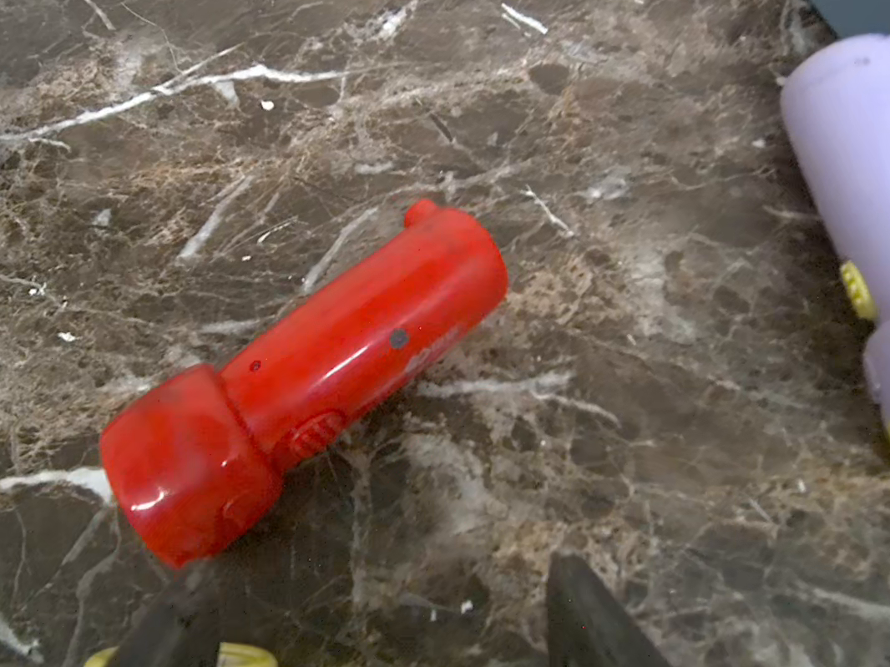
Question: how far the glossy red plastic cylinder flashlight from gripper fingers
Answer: Around 6.4 cm to the glossy red plastic cylinder flashlight.

